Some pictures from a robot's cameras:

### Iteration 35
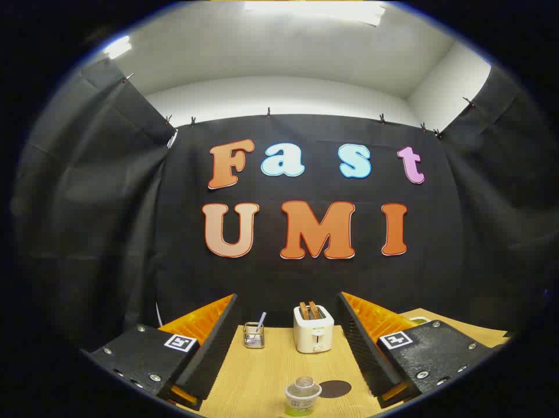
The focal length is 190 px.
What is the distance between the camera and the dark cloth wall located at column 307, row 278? 78.9 cm.

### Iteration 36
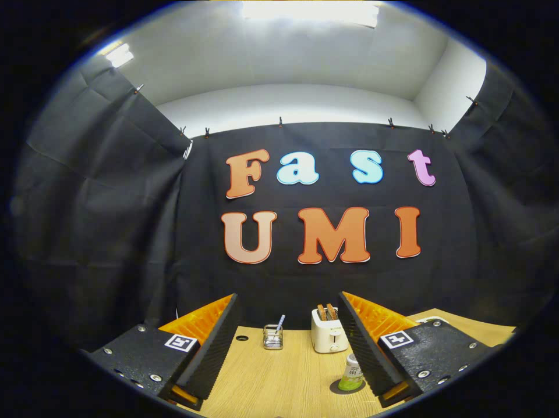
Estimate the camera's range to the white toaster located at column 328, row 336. 46.7 cm.
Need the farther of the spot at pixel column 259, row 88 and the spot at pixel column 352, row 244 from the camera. The spot at pixel column 259, row 88.
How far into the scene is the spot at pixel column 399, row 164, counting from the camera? 94.8 cm.
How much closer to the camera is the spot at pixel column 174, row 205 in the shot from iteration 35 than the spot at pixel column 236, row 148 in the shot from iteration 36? 22.2 cm.
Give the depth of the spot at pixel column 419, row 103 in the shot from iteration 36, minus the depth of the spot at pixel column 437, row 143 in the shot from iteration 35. 80.1 cm.
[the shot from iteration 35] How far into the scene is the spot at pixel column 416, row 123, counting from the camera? 174.6 cm.
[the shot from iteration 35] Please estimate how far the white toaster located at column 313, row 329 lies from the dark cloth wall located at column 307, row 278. 32.6 cm.
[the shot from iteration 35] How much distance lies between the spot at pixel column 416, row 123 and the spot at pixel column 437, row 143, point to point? 115.5 cm.
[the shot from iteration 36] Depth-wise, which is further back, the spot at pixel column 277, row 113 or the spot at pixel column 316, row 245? The spot at pixel column 277, row 113.
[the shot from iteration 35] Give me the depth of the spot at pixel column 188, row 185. 97.2 cm.
